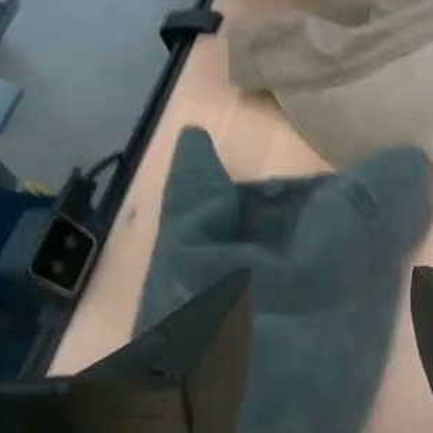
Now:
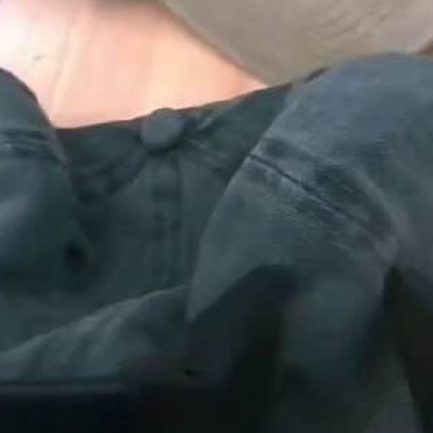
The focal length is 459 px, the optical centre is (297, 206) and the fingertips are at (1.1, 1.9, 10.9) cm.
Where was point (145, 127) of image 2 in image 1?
[266, 188]
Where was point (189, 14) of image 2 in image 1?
[297, 122]
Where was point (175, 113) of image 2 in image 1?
[282, 182]
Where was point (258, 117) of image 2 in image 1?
[326, 186]
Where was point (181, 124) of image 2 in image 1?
[284, 187]
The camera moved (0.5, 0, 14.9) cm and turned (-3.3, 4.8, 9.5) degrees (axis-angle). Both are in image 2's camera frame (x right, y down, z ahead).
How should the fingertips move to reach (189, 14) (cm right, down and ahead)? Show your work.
Same point in image 1: (297, 122)
Lens distortion: small
With the camera's turn undone = (297, 122) rotated by (3.3, -4.8, -9.5) degrees = (242, 98)
Parallax in y = 98 − 14 = 84 px
Pixels from centre = 98 − 206 = -108 px
Depth = (focal length × move down − pixels from centre × move ahead) / parallax = (459 × 0 − (-108) × 14.9) / 84 = (0 − (-1609.2)) / 84 = 1609.2 / 84 = 19.2 cm
Right of the camera = (x − centre x) × depth / focal length = (189 − 297) × 19.2 / 459 = -4.5 cm
Down from the camera = (y − centre y) × depth / focal length = (14 − 206) × 19.2 / 459 = -8.0 cm
Offset = (right, down, depth) − fingertips = (-4.5, -8.0, 19.2) − (1.1, 1.9, 10.9) = (-5.6, -9.9, 8.3) cm
Between the fingers? no
